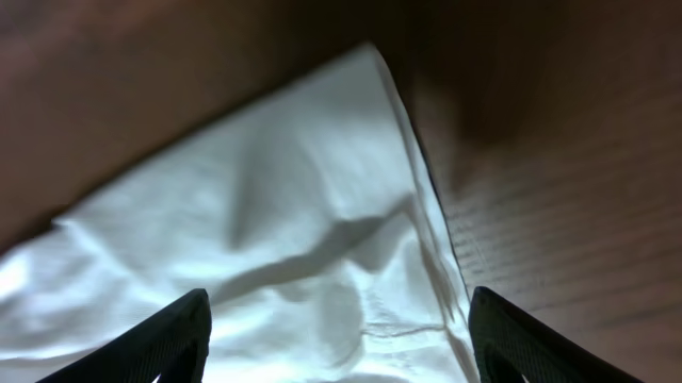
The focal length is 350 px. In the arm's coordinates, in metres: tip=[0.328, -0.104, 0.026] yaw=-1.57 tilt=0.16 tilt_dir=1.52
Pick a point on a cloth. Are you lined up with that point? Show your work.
Cloth: pixel (280, 214)
Spot straight below the gripper: (353, 243)
Error right in the image ≈ -0.028 m
Error up in the image ≈ 0.009 m
Image right, in the arm's axes = (cos(yaw), sin(yaw)) = (cos(-1.57), sin(-1.57)) = (0.001, -1.000)
Image up, in the arm's axes = (-sin(yaw), cos(yaw)) = (1.000, 0.001)
Move = error right × image right + error up × image up = -0.028 × (0.001, -1.000) + 0.009 × (1.000, 0.001) = (0.009, 0.028) m
Target = tip + move = (0.328, -0.104) + (0.009, 0.028) = (0.337, -0.076) m
Length of the move = √(0.009² + 0.028²) = 0.029 m
Lined up (within 0.02 m)? 0.029 ≥ 0.02, so no
